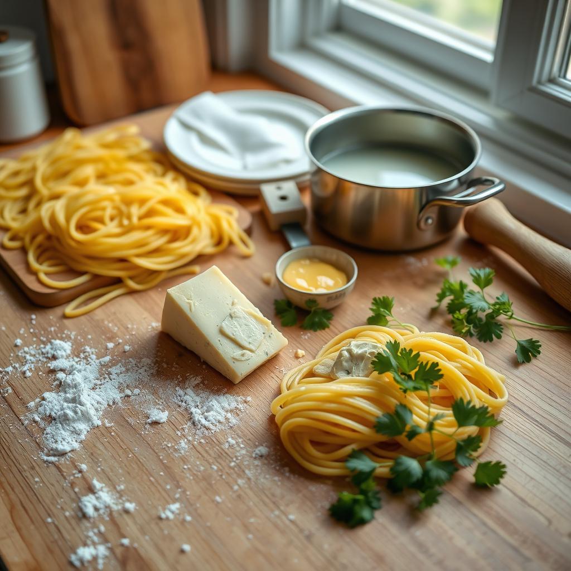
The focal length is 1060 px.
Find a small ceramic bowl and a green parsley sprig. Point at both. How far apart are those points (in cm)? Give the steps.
Small ceramic bowl: pixel (325, 257), depth ≈ 85.2 cm
Green parsley sprig: pixel (405, 424), depth ≈ 70.0 cm
Gap across the image ≈ 12.4 cm
Depth gap = 85.2 - 70.0 = 15.2 cm
Distance = √(gap across the image² + depth gap²) = √(12.4² + 15.2²) = 19.6 cm
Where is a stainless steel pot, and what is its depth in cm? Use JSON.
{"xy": [395, 204], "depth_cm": 83.7}
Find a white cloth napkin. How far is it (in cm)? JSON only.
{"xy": [236, 135], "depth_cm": 98.9}
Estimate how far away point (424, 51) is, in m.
1.029
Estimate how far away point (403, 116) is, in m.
0.925
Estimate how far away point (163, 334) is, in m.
0.813
